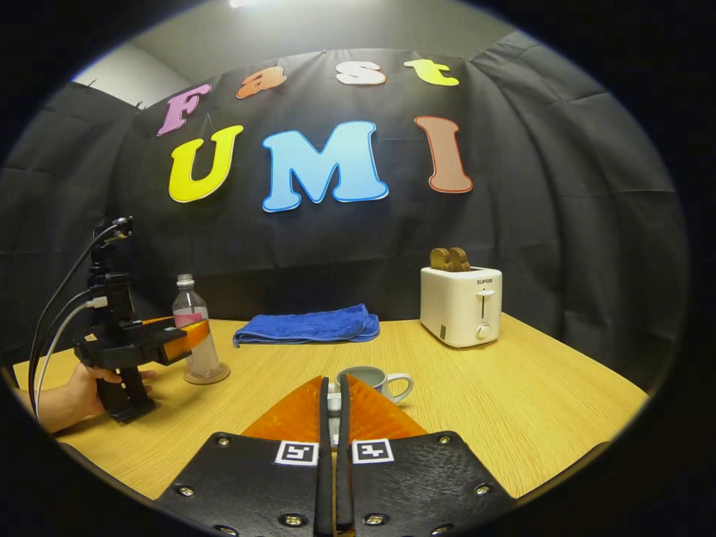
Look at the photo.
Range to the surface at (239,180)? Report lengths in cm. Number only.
62.2
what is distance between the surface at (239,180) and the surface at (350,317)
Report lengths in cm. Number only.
56.3
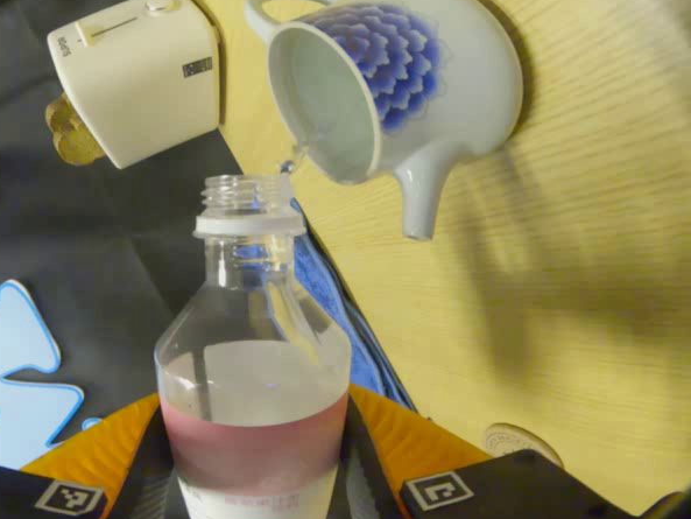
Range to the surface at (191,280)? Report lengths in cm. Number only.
46.6
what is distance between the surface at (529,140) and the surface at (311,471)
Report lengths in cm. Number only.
16.8
